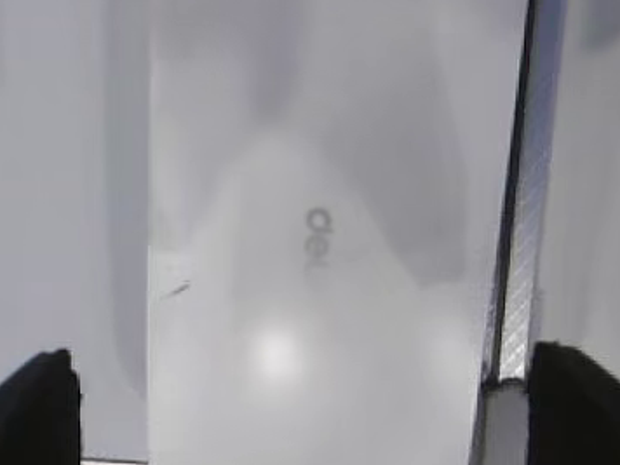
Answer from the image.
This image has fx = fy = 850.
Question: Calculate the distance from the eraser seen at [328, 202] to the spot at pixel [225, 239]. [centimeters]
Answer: 2.1 cm

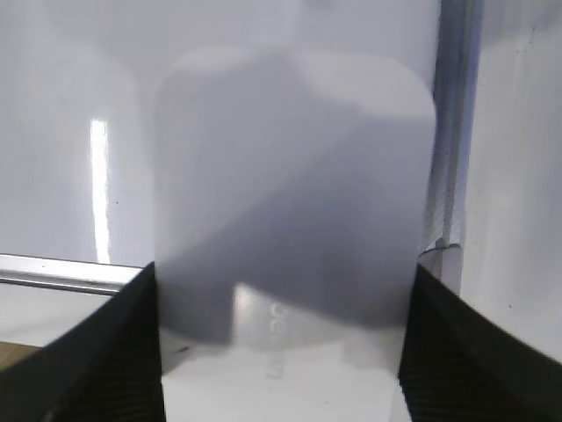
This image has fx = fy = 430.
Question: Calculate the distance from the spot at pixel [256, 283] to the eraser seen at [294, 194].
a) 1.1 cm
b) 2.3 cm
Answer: b)

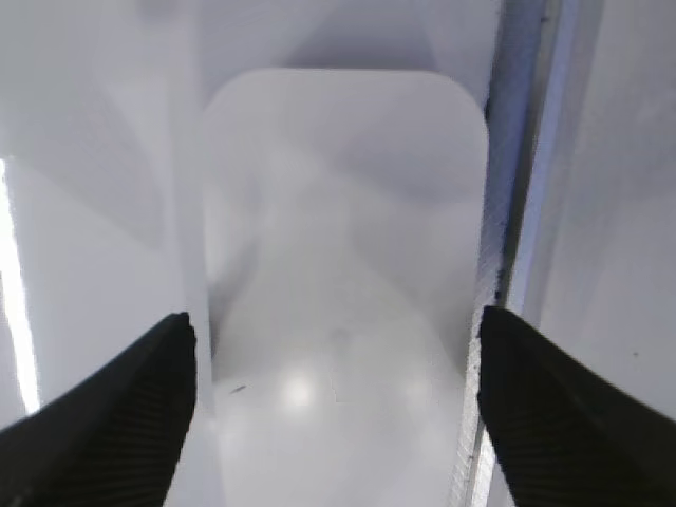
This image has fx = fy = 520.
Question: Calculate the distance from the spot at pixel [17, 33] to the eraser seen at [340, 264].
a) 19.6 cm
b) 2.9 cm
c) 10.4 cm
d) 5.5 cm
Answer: c)

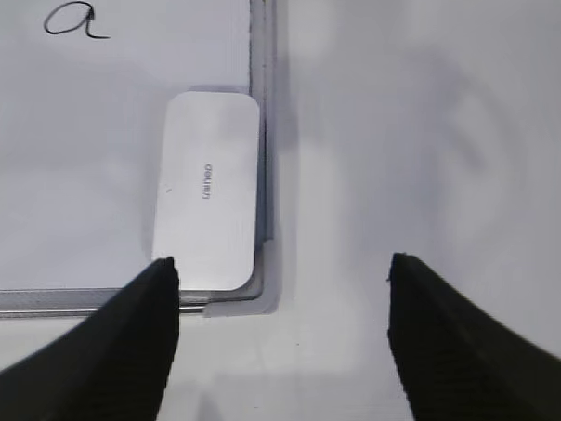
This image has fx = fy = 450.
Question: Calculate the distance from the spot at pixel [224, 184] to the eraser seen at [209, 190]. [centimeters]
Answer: 1.0 cm

